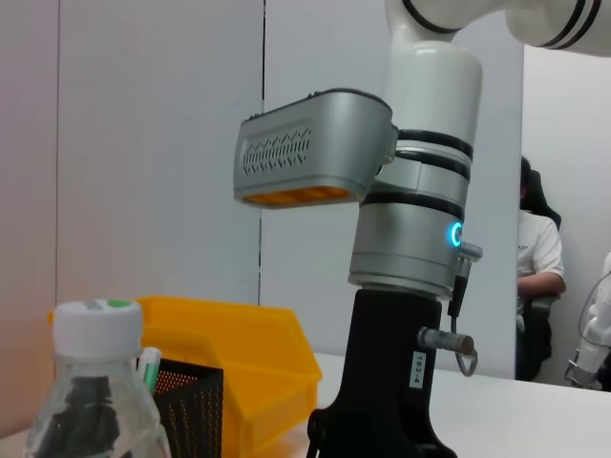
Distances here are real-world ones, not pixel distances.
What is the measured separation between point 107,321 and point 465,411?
1.785 feet

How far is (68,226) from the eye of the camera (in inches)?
24.92

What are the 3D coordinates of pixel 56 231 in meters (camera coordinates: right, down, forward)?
(-0.257, 0.000, 0.620)

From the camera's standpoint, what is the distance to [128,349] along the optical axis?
8.72 inches

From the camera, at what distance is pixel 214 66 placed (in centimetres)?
86.4

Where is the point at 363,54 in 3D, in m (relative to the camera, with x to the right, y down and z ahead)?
(0.099, -0.274, 0.906)

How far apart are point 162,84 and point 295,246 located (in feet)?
1.106

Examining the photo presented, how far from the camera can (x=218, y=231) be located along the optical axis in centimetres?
88.0

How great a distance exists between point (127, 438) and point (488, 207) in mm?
714

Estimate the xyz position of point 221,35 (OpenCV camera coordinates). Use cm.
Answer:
(-11.8, -29.4, 87.7)

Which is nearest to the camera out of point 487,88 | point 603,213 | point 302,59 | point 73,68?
point 73,68

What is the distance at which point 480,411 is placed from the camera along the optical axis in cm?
66.3

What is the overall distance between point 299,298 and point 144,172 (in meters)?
0.347

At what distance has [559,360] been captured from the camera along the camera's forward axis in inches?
93.71

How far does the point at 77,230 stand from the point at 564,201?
225.1 centimetres

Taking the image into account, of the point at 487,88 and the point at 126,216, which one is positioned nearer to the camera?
the point at 126,216

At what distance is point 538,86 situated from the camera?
2482 millimetres

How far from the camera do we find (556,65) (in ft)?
8.047

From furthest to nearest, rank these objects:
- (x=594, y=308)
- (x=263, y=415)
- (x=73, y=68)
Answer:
(x=594, y=308), (x=73, y=68), (x=263, y=415)

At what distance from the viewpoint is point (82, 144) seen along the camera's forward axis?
648 mm

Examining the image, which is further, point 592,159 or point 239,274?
point 592,159

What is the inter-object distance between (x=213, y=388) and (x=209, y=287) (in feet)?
1.587

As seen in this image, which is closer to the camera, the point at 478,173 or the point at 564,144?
the point at 478,173
